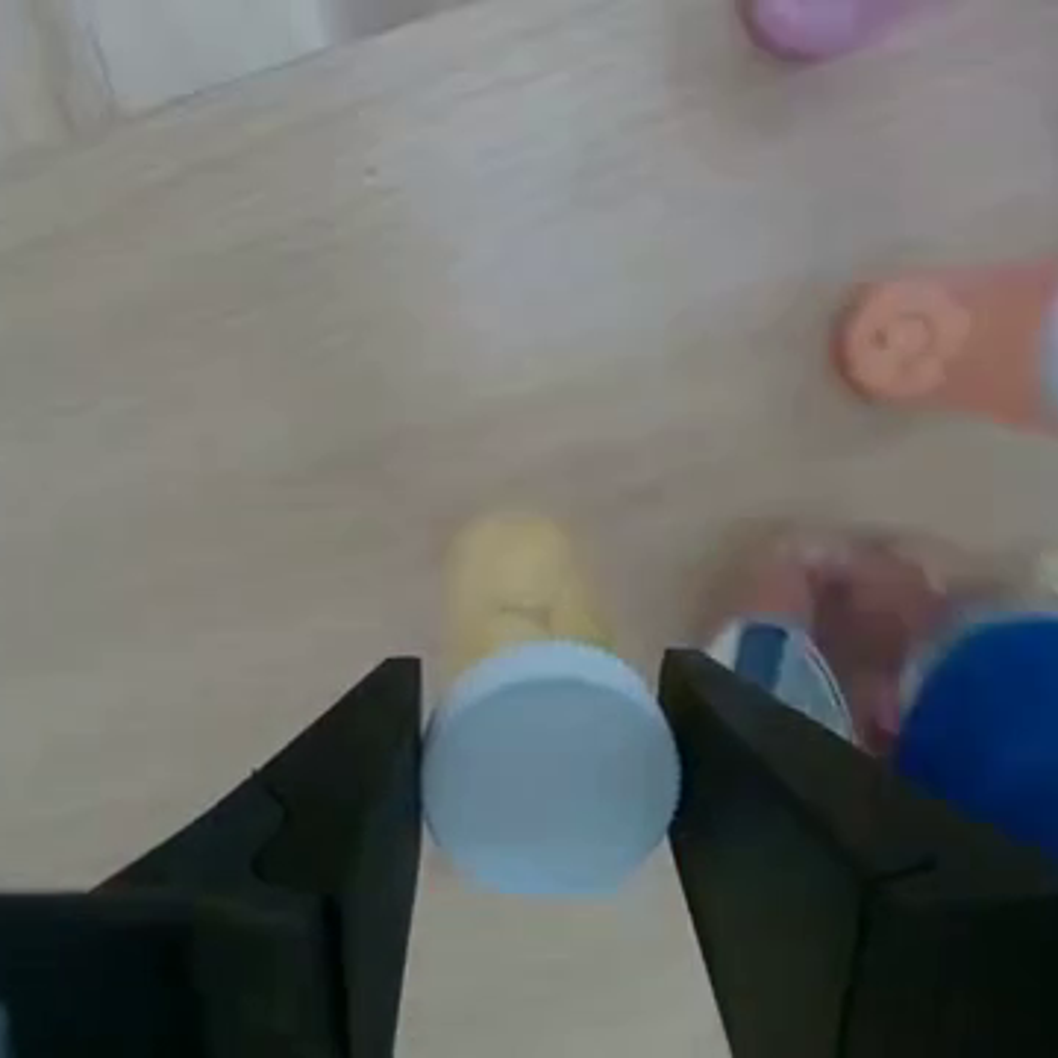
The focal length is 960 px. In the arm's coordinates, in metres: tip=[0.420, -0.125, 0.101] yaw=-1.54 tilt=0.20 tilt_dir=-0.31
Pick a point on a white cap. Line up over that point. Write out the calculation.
White cap: pixel (551, 771)
Where the gripper would land: (536, 694)
Error right in the image ≈ -0.002 m
Error up in the image ≈ -0.001 m
Image right, in the arm's axes = (cos(yaw), sin(yaw)) = (cos(-1.54), sin(-1.54)) = (0.031, -1.000)
Image up, in the arm's axes = (-sin(yaw), cos(yaw)) = (1.000, 0.031)
Move = error right * image right + error up * image up = -0.002 * (0.031, -1.000) + (-0.001) * (1.000, 0.031) = (-0.001, 0.002) m
Target = tip + move = (0.420, -0.125) + (-0.001, 0.002) = (0.419, -0.123) m
Distance to move = sqrt((-0.001)^2 + 0.002^2) = 0.002 m
Already lined up (within 0.02 m)? 0.002 < 0.02, so yes
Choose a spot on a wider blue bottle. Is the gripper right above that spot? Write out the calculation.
Wider blue bottle: pixel (1044, 733)
Where the gripper would land: (536, 694)
Error right in the image ≈ 0.053 m
Error up in the image ≈ -0.002 m
Image right, in the arm's axes = (cos(yaw), sin(yaw)) = (cos(-1.54), sin(-1.54)) = (0.031, -1.000)
Image up, in the arm's axes = (-sin(yaw), cos(yaw)) = (1.000, 0.031)
Move = error right * image right + error up * image up = 0.053 * (0.031, -1.000) + (-0.002) * (1.000, 0.031) = (0.000, -0.053) m
Target = tip + move = (0.420, -0.125) + (0.000, -0.053) = (0.420, -0.178) m
Distance to move = sqrt(0.000^2 + (-0.053)^2) = 0.053 m
Lined up (within 0.02 m)? 0.053 >= 0.02, so no
